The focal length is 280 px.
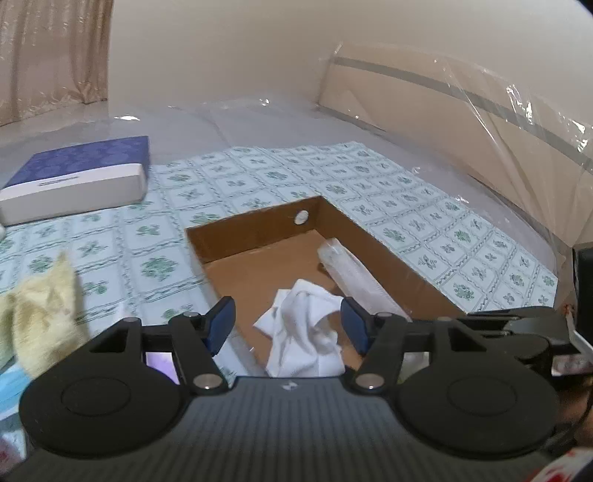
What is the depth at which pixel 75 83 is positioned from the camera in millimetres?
1210

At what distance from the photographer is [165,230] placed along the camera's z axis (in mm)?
405

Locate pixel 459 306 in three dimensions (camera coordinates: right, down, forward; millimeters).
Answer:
(268, 112, 366)

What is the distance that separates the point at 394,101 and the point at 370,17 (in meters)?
0.585

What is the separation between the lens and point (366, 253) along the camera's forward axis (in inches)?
14.58

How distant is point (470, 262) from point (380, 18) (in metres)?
1.423

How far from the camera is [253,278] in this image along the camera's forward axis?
0.351 meters

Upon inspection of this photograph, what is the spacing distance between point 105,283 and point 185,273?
115 millimetres

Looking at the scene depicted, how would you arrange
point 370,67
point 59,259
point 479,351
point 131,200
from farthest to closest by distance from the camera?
1. point 370,67
2. point 131,200
3. point 59,259
4. point 479,351

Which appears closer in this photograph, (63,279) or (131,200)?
(63,279)

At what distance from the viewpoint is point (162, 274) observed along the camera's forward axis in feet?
1.093

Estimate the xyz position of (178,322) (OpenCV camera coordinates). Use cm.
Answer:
(-3.9, 3.1, 8.9)

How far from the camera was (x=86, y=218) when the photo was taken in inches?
15.49

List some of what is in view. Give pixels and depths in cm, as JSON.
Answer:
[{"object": "white cloth", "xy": [302, 334], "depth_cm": 23.0}]

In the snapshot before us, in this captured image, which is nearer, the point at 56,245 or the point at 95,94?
the point at 56,245

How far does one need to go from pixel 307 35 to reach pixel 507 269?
149.3 cm

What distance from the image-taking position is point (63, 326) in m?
0.180

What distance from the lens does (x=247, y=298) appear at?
1.060 feet
